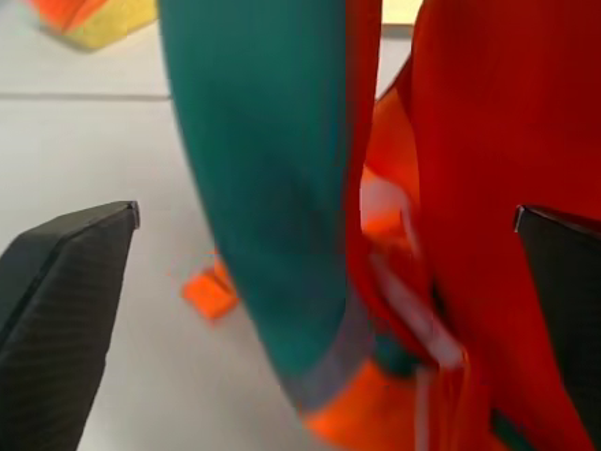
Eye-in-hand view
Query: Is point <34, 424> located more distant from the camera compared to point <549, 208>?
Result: nope
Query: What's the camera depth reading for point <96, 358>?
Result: roughly 3.3 inches
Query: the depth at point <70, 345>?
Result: roughly 2.9 inches
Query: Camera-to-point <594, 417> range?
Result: roughly 3.2 inches
